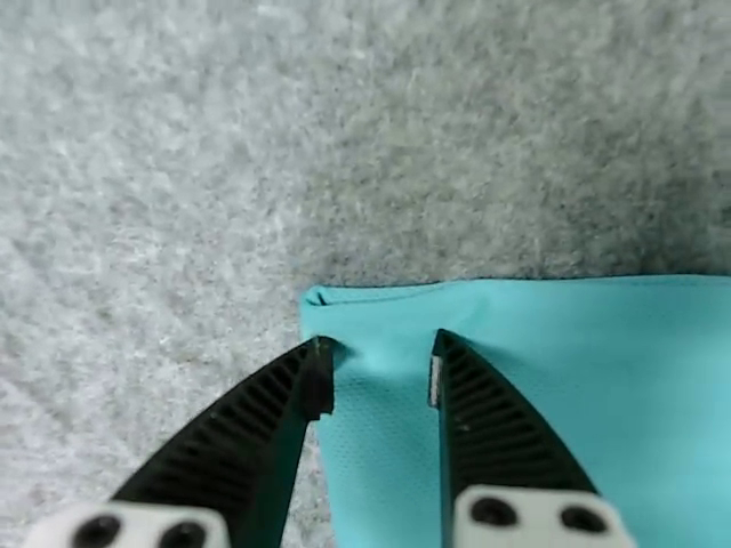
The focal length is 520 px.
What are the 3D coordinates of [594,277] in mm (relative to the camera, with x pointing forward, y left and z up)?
(119, -55, -2)

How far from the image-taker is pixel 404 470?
5.49 inches

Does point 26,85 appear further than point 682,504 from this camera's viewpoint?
No

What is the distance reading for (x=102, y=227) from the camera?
0.116 metres

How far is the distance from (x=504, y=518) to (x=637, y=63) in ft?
0.285

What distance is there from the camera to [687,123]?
0.106 meters

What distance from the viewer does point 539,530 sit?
71 millimetres

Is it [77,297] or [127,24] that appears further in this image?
[77,297]

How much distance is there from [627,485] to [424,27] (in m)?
0.129

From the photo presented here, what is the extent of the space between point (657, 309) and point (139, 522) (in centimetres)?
11.3

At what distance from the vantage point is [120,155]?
0.359 feet

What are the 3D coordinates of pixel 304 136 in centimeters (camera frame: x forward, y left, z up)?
(10.7, 1.0, 2.7)

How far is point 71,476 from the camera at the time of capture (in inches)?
5.80

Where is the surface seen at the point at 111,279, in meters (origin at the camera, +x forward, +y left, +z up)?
(0.121, 0.056, -0.003)

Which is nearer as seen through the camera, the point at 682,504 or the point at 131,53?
the point at 131,53

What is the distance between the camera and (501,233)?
11.6 cm

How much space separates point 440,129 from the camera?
0.349 ft

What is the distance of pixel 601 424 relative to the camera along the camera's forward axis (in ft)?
0.437

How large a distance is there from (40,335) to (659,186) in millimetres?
147

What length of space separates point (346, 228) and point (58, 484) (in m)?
0.113

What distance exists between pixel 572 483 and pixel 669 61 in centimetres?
8.1
